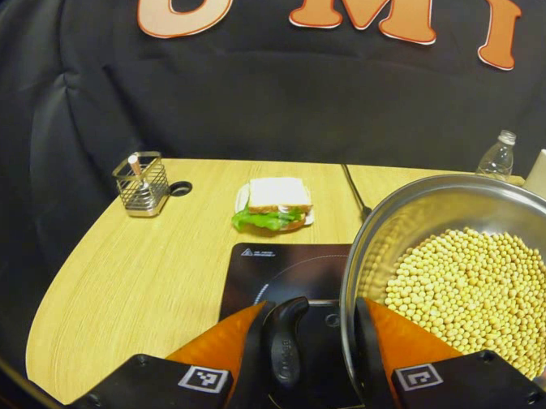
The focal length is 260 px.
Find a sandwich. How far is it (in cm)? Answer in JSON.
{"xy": [277, 209], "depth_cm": 41.6}
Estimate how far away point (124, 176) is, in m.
0.368
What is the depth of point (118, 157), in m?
0.659
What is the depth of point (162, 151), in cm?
69.5
